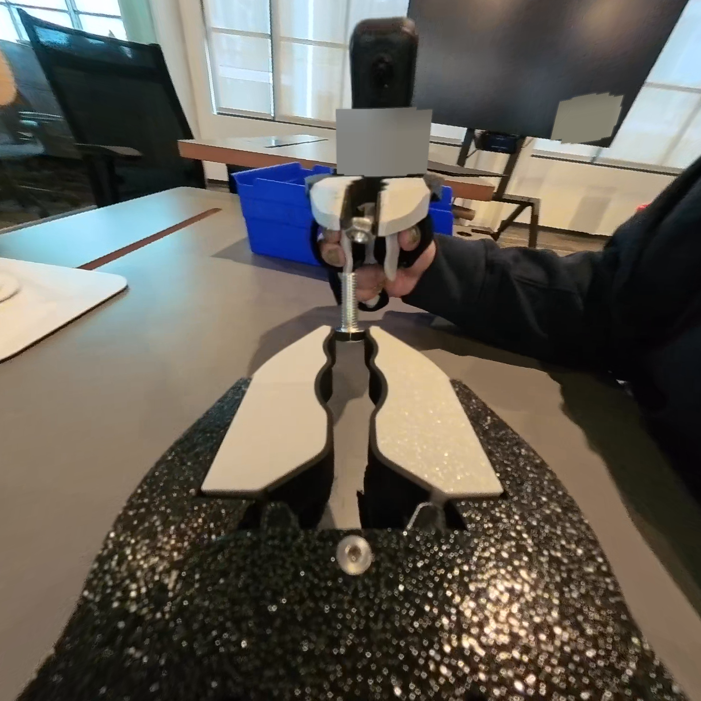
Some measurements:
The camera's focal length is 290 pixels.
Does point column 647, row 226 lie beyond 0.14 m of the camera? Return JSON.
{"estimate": true}
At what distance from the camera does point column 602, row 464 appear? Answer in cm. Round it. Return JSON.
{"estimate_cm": 21}
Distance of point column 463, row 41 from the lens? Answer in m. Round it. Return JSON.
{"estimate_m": 2.00}
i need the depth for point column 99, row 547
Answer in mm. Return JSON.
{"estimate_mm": 138}
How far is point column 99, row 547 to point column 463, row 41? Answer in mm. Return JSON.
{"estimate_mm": 3006}
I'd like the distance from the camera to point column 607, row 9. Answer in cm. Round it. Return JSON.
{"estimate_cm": 185}
